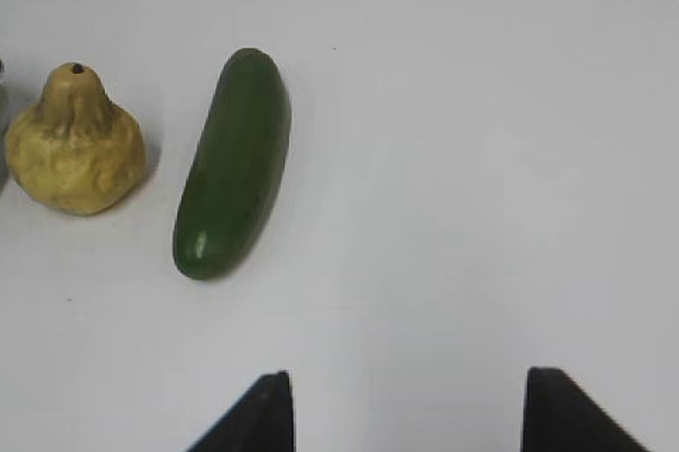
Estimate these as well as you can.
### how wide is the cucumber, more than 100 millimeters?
No

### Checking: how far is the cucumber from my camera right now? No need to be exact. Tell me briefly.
It's about 411 millimeters away.

